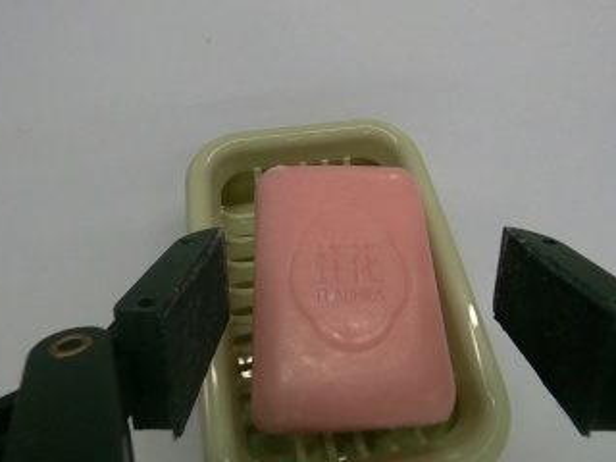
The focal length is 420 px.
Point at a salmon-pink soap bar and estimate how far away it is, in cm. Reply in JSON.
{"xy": [353, 372], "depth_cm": 10.3}
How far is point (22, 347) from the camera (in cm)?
14.8
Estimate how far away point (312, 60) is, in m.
0.217
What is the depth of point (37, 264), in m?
0.162
